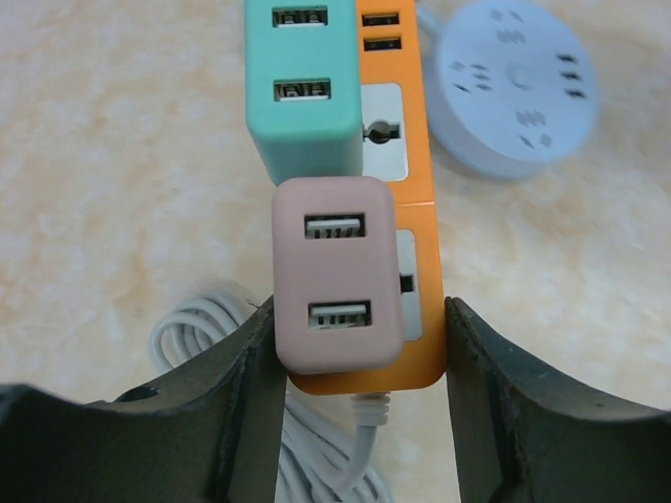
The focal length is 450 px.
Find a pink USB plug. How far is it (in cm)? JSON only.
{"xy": [334, 275], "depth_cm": 9.0}
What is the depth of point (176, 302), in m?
0.295
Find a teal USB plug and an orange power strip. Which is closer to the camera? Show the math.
Teal USB plug: pixel (301, 89), depth: about 9.9 cm
Orange power strip: pixel (429, 314), depth: about 13.5 cm
Compare the depths: 9.9 < 13.5
Closer: teal USB plug
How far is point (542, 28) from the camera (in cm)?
27.8
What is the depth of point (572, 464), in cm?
5.8
